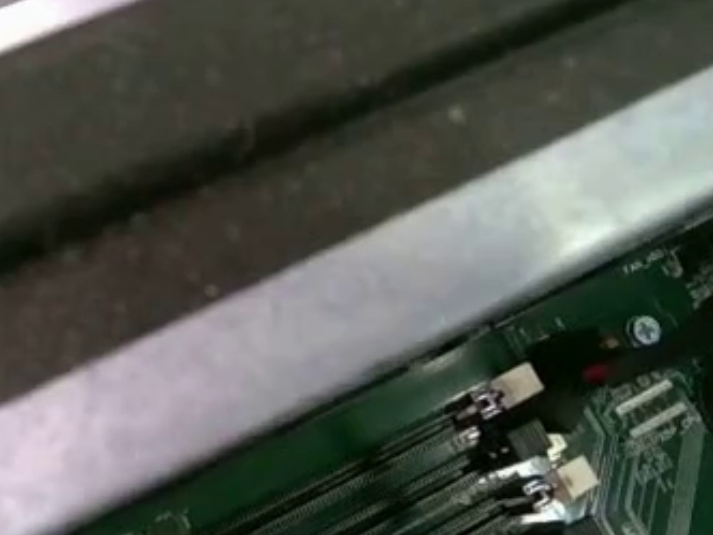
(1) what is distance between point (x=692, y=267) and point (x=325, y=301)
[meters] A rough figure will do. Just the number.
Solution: 0.19
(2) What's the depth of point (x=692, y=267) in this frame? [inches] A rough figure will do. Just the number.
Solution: 8
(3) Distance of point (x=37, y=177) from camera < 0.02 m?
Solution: nope
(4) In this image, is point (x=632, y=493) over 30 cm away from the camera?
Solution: nope
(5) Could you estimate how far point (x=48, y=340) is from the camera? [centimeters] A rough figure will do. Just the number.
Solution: 3
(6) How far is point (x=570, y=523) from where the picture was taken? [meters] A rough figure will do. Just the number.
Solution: 0.17
